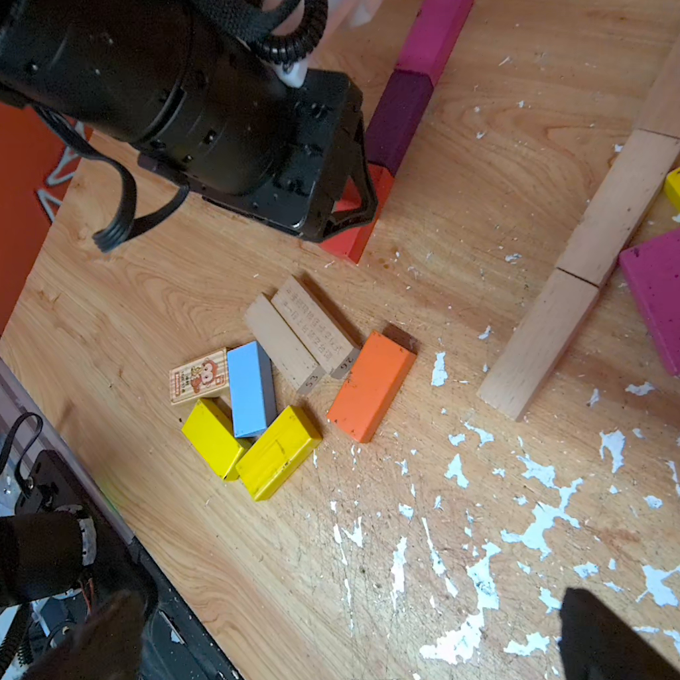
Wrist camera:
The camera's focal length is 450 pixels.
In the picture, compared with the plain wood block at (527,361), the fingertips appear lower.
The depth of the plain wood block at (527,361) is 23.4 centimeters.
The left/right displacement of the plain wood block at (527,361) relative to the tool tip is 9.0 centimeters right.
